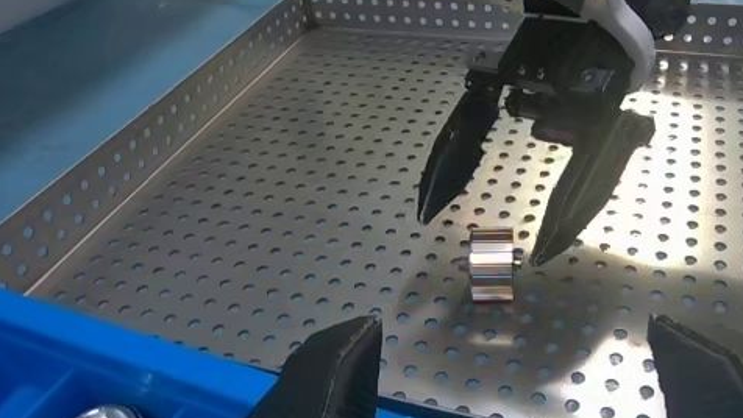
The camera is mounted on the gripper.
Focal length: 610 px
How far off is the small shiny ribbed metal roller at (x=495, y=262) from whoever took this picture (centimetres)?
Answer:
29.0
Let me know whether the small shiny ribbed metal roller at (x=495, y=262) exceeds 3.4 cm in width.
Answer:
no
